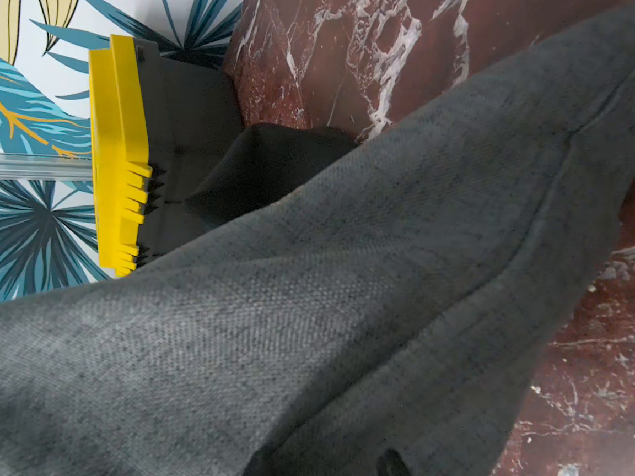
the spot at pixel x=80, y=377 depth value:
3.4 inches.
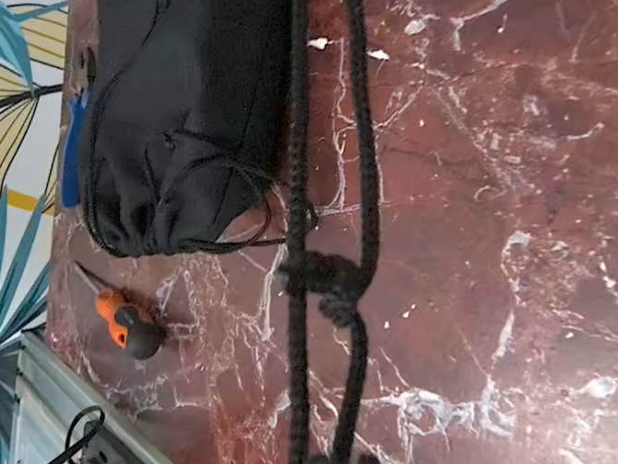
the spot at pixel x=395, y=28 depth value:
12.8 inches.
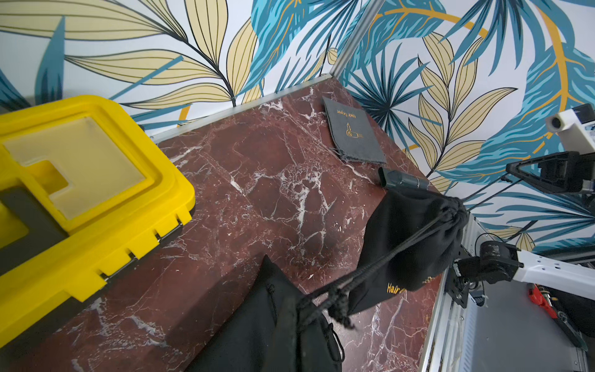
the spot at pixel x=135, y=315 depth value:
12.0 inches.
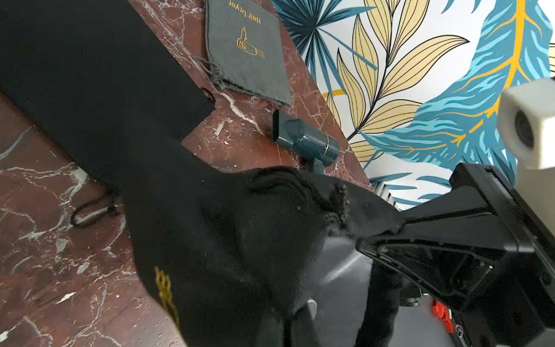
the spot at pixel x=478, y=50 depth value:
22.0 inches.
